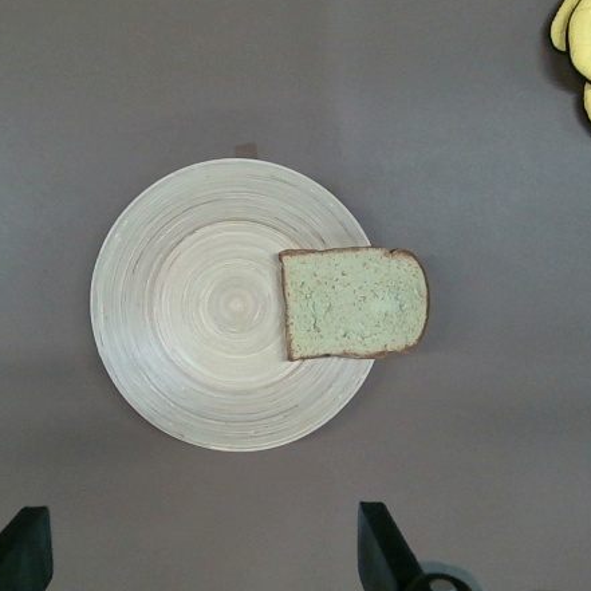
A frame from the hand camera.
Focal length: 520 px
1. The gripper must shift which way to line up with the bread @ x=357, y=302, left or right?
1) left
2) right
2
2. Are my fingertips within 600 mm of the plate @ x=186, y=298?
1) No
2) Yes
2
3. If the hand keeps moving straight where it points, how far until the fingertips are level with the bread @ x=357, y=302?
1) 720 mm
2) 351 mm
2
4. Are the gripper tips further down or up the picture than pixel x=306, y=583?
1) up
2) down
1
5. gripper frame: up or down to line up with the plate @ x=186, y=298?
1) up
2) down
1
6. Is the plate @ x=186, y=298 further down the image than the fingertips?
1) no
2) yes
1
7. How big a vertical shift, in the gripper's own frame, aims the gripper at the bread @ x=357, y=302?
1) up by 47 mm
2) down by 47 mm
1
